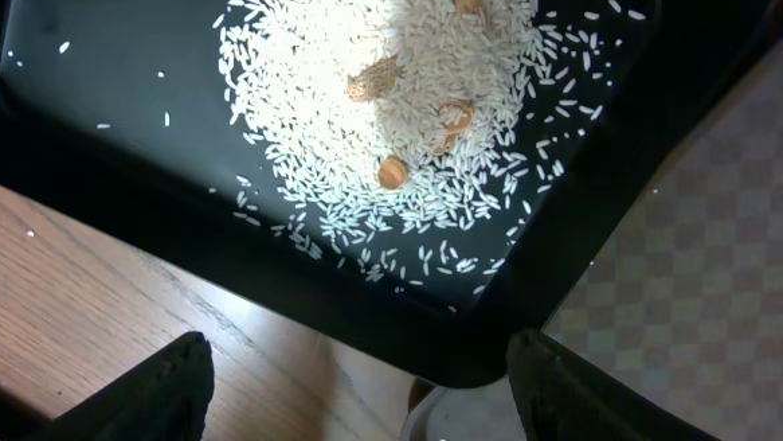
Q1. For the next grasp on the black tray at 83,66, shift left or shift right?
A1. Left

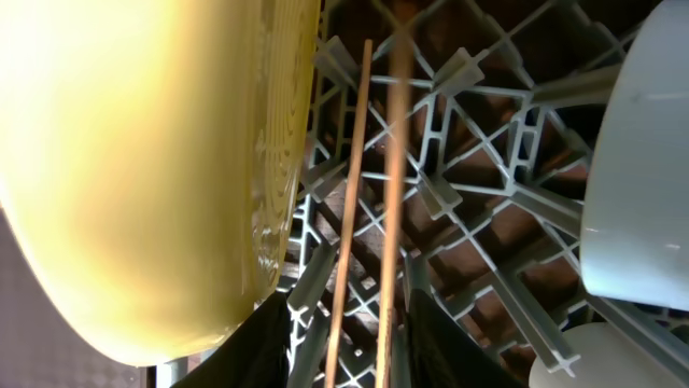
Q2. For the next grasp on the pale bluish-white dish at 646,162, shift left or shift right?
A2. Right

